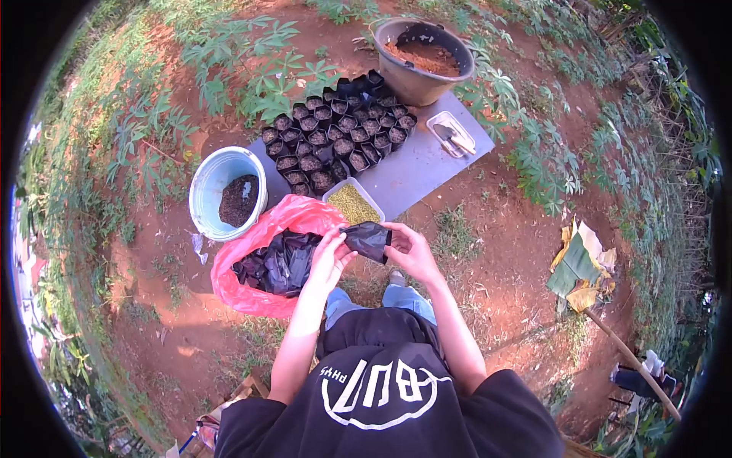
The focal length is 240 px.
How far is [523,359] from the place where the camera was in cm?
157.3

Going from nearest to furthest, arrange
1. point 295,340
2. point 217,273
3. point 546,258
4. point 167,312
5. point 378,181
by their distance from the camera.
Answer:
point 295,340 → point 217,273 → point 378,181 → point 167,312 → point 546,258

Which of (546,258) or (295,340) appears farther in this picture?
(546,258)

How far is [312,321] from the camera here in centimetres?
42.3

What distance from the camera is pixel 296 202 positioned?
1.896 ft

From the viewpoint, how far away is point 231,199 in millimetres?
671

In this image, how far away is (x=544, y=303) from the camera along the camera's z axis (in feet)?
5.298

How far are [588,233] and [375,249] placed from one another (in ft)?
8.230

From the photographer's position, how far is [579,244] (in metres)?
1.592

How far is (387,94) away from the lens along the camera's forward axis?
683mm

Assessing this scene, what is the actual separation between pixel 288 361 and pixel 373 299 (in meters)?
1.101

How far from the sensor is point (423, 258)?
428 mm

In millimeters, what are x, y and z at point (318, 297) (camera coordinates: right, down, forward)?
(-102, 122, 440)

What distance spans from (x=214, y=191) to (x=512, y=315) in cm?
207.2

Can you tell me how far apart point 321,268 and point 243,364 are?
57.66 inches

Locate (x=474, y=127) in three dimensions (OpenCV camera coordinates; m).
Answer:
(0.384, -0.401, 0.749)

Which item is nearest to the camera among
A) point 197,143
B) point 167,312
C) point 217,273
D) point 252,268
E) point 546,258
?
point 217,273

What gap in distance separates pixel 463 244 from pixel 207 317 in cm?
194.1

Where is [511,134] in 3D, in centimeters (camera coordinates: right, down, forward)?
(116.9, -83.9, 157.1)

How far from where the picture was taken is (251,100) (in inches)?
42.46

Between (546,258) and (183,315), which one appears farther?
(546,258)

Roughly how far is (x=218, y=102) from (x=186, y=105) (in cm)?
125.6
